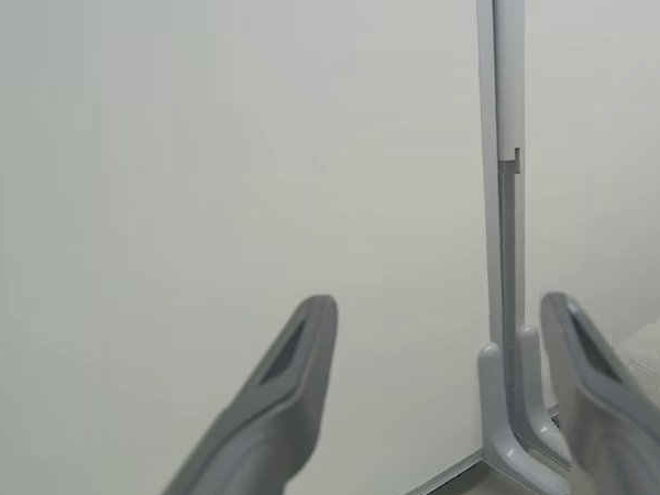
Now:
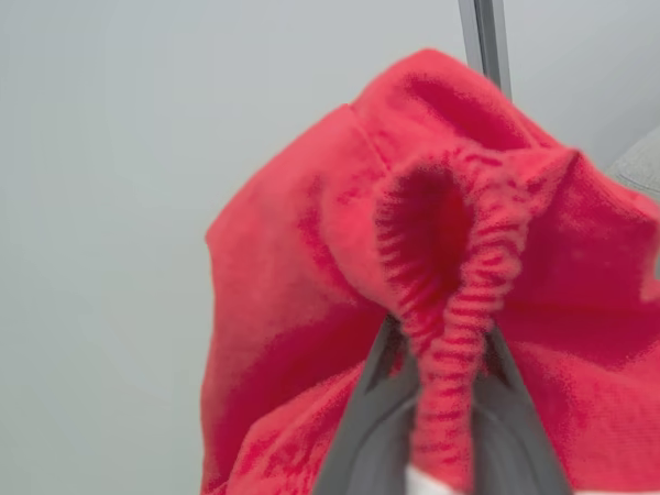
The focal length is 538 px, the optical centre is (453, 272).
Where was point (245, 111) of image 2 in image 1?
[266, 247]
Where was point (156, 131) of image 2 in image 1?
[175, 254]
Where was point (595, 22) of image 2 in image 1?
[611, 208]
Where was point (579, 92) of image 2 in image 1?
[591, 270]
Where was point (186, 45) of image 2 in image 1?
[224, 181]
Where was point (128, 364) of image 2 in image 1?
[80, 489]
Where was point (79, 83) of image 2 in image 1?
[114, 199]
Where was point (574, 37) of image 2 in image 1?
[590, 220]
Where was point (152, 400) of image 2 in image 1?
out of view
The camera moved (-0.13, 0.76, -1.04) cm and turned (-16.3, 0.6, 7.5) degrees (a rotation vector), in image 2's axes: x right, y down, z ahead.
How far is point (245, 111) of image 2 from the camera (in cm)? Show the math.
Same point in image 1: (266, 247)
Lens distortion: small
Without the rotation = (266, 247) rotated by (16.3, -0.6, -7.5) degrees = (238, 114)
Disparity in x = 238 − 245 = -7 px, too small to triangulate
Estimated depth ≈ 50.8 cm
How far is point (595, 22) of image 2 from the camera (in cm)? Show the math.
Same point in image 1: (611, 208)
Lens distortion: small
Without the rotation = (611, 208) rotated by (16.3, -0.6, -7.5) degrees = (597, 21)
Disparity in x = 597 − 595 = 2 px, too small to triangulate
Estimated depth ≈ 79.7 cm
